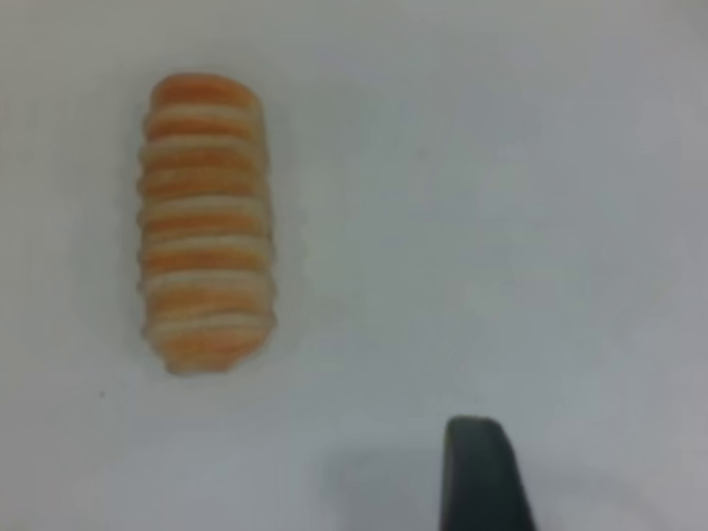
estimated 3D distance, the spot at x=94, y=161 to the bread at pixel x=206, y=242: 0.093 m
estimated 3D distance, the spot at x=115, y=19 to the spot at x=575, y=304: 0.284 m
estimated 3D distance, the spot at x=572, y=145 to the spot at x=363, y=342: 0.157 m
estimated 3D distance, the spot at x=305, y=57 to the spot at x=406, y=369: 0.176 m
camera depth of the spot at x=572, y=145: 0.468 m
